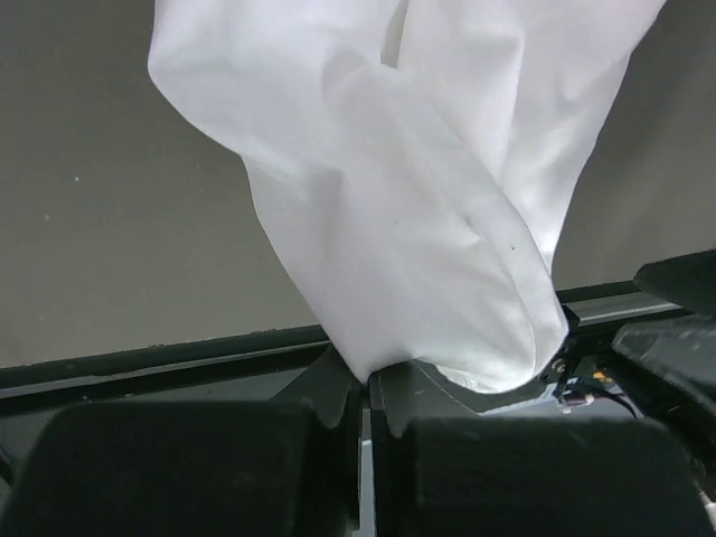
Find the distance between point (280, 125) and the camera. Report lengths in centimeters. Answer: 16.1 cm
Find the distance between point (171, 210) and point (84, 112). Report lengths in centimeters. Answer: 5.2 cm
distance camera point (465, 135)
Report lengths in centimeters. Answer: 18.5 cm
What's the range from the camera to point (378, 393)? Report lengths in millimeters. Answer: 82 mm
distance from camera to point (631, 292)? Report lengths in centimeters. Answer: 38.1 cm
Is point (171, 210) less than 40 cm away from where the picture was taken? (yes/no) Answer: Yes
